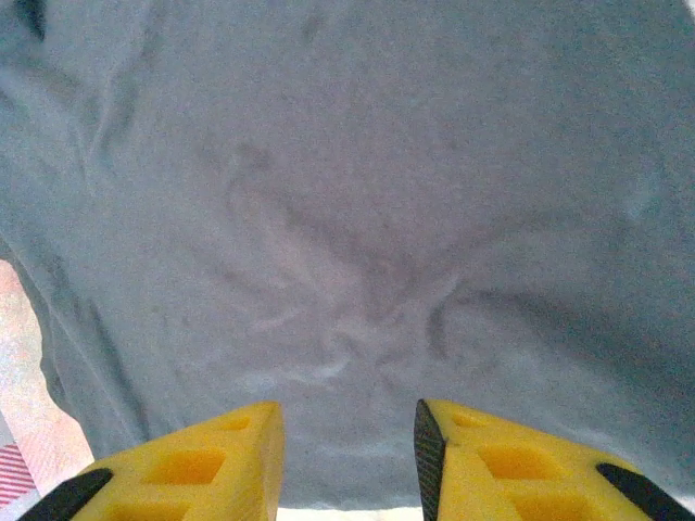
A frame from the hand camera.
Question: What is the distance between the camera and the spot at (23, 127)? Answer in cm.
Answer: approximately 40.1 cm

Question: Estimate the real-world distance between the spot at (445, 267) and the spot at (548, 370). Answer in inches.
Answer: approximately 2.4 in

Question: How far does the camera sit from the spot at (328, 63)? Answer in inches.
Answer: approximately 8.1 in

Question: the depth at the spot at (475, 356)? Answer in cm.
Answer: approximately 19.8 cm

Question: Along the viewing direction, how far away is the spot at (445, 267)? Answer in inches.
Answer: approximately 7.7 in

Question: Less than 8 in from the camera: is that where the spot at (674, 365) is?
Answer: yes

